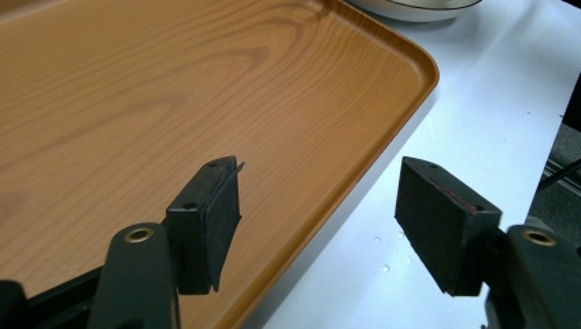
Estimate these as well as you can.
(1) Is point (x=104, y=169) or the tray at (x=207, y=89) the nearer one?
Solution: point (x=104, y=169)
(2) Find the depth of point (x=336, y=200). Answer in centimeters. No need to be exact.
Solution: 17
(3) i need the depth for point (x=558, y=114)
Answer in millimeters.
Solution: 243
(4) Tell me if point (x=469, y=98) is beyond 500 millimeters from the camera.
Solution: Nope
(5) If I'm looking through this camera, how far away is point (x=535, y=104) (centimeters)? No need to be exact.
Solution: 25
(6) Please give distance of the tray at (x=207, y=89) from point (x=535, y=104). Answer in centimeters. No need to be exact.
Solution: 26
